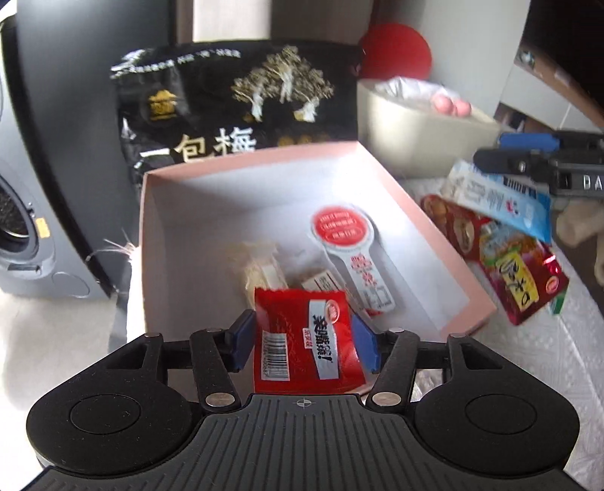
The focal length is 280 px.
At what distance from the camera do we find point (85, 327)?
2.194ft

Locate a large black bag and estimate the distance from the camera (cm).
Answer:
[234,105], 22.9 cm

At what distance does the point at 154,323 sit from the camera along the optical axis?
0.446ft

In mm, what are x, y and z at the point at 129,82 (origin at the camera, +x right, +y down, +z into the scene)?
(-148, -142, 176)

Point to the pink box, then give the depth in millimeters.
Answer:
(257, 157), 227 millimeters

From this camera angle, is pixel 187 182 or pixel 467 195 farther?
pixel 467 195

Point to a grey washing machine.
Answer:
(22, 226)

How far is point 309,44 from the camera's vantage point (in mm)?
206

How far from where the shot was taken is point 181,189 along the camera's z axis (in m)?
0.220

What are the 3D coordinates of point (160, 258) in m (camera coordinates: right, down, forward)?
(-0.110, 0.007, 0.198)

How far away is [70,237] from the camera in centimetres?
51.3

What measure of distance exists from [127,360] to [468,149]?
42.0 cm

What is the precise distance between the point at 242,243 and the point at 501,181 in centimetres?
30.9

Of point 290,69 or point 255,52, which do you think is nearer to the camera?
point 255,52

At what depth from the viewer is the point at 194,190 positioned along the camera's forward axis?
226mm

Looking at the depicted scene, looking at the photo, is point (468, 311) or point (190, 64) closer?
point (468, 311)

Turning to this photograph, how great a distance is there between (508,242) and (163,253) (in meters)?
0.344

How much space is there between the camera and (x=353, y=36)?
0.547m

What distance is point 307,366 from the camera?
130 mm

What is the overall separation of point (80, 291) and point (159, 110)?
0.759 metres

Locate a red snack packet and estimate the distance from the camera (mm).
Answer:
(302,339), 136 mm
